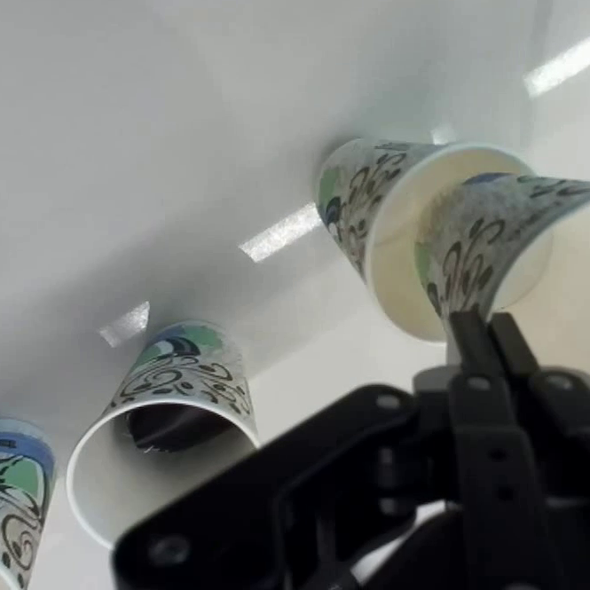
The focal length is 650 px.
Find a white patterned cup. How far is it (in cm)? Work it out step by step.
Position in the image: (125, 482)
Edge pixels: (65, 486), (242, 367)
Apparent size = √((242 − 65)² + (486 − 367)²) = 213 px
Actual size ≈ 10.1 cm
Distance = focal length × actual size ÷ apparent size = 650 × 10.1 ÷ 213 = 30.8 cm
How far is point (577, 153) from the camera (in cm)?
38.1
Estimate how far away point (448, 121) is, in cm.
36.4
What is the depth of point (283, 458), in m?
0.104
